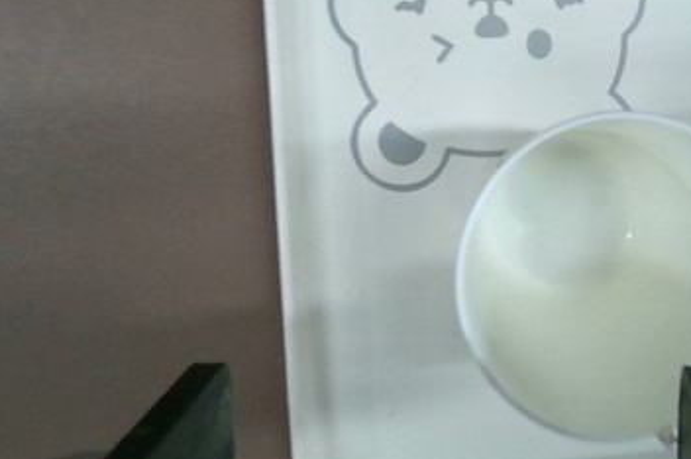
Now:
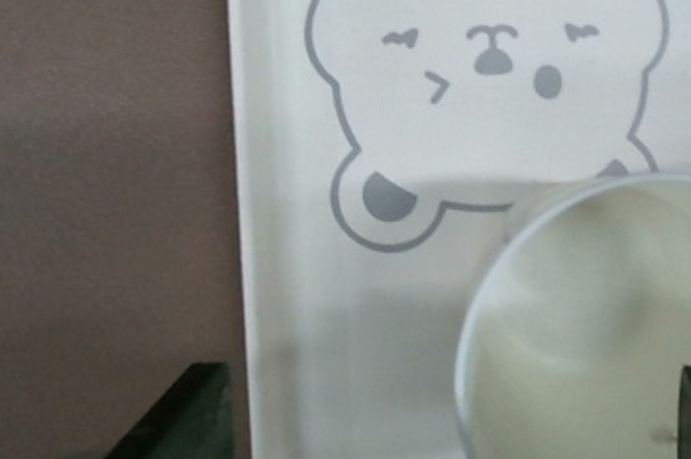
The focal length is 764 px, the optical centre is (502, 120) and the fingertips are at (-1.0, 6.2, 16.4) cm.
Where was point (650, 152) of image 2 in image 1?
[628, 104]
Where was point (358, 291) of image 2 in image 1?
[375, 225]
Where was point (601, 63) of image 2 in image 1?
[586, 27]
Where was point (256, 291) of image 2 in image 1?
[288, 224]
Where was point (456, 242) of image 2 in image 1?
[459, 183]
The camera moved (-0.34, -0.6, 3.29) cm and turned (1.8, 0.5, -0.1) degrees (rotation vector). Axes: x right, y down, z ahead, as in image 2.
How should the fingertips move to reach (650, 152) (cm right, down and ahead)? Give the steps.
Match in image 1: (628, 104)
Lens distortion: small
Corrected for the turn = (628, 104) rotated by (-1.8, -0.5, 0.1) degrees = (621, 128)
Parallax in x = 621 - 650 = -29 px
Pixels from centre = 621 - 502 = 119 px
Depth = (focal length * move right - pixels from centre * move ahead) / parallax = (764 * (-0.34) - 119 * 3.29) / (-29) = (-259.76 - 391.51) / (-29) = -651.27 / (-29) = 22.5 cm
Right of the camera = (x - centre x) * depth / focal length = (650 - 502) * 22.5 / 764 = 4.4 cm
Down from the camera = (y - centre y) * depth / focal length = (152 - 120) * 22.5 / 764 = 0.9 cm
From the fingertips = (right, down, depth) - fingertips = (4.4, 0.9, 22.5) - (-1.0, 6.2, 16.4) = (5.4, -5.3, 6.1) cm
Between the fingers? no
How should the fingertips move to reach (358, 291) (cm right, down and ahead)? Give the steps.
Match in image 1: (375, 225)
Lens distortion: small
Corrected for the turn = (375, 225) rotated by (-1.8, -0.5, 0.1) degrees = (367, 250)
Parallax in y = 250 - 291 = -41 px
Pixels from centre = 250 - 120 = 130 px
Depth = (focal length * move down - pixels from centre * move ahead) / parallax = (764 * (-0.6) - 130 * 3.29) / (-41) = (-458.4 - 427.7) / (-41) = -886.1 / (-41) = 21.6 cm
Right of the camera = (x - centre x) * depth / focal length = (358 - 502) * 21.6 / 764 = -4.1 cm
Down from the camera = (y - centre y) * depth / focal length = (291 - 120) * 21.6 / 764 = 4.8 cm
From the fingertips = (right, down, depth) - fingertips = (-4.1, 4.8, 21.6) - (-1.0, 6.2, 16.4) = (-3.1, -1.4, 5.2) cm
Between the fingers? no
